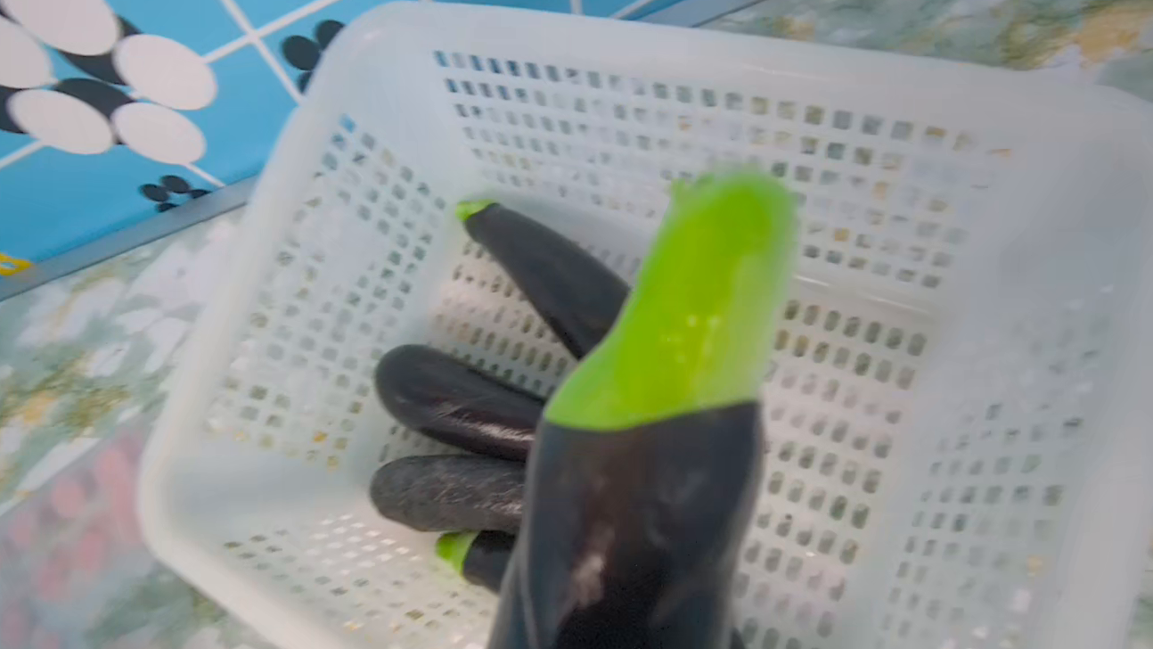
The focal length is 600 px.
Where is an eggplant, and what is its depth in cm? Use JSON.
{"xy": [564, 280], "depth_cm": 29.3}
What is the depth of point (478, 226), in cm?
32.9
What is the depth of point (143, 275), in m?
0.453
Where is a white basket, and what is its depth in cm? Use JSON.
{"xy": [986, 355], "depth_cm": 23.2}
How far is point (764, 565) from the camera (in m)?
0.278
